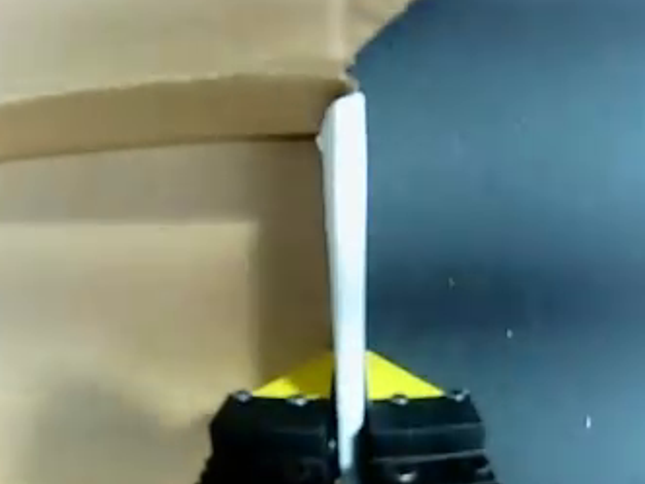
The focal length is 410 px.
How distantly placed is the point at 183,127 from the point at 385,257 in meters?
0.063

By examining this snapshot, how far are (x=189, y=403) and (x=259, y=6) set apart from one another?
4.40 inches

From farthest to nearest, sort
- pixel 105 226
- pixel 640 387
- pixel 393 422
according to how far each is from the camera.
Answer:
pixel 640 387 > pixel 105 226 > pixel 393 422

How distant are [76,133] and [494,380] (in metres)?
0.143

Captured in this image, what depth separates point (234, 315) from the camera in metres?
0.105

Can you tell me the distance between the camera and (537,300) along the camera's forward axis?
115mm

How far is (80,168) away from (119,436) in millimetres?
82

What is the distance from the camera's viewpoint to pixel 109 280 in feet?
0.331

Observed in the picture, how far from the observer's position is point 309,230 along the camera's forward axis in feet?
0.345

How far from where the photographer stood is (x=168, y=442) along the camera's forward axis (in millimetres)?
107

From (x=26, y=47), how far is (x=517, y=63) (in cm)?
15.1

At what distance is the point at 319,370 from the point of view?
0.090m

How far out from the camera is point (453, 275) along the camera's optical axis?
0.365ft

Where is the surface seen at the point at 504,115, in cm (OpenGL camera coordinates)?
(5.4, 3.7, -10.8)

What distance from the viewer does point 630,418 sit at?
13.0 cm

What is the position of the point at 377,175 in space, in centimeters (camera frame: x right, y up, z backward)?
(1.5, 1.7, -10.6)

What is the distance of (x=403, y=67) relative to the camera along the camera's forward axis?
0.339ft

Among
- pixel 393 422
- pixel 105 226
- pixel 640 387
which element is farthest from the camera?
pixel 640 387

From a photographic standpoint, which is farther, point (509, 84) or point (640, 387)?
point (640, 387)

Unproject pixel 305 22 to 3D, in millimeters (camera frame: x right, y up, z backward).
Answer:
(-5, 59, -98)

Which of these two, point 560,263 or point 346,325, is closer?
point 346,325

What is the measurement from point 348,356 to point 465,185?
0.058 meters

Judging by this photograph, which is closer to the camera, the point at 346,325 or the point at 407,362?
the point at 346,325
